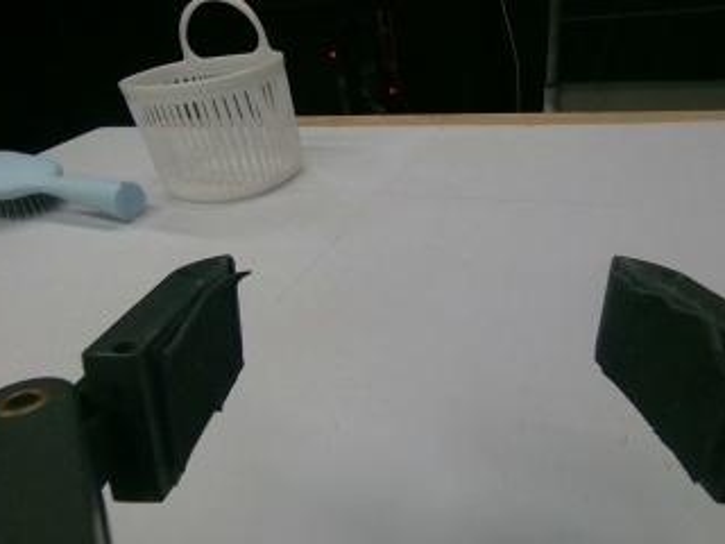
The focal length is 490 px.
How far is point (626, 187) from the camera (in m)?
0.321
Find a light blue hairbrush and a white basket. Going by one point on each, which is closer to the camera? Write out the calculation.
Light blue hairbrush: pixel (7, 184), depth ≈ 41.5 cm
White basket: pixel (211, 107), depth ≈ 34.7 cm
Comparison: 34.7 < 41.5
Closer: white basket
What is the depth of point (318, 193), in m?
0.383
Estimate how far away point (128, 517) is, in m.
0.170
